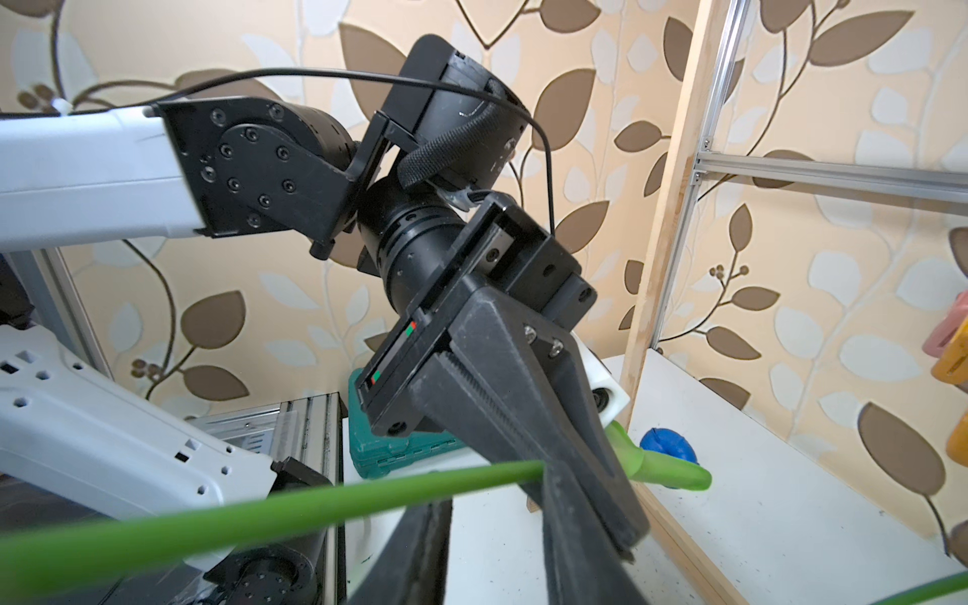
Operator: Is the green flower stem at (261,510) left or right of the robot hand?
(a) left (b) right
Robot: a
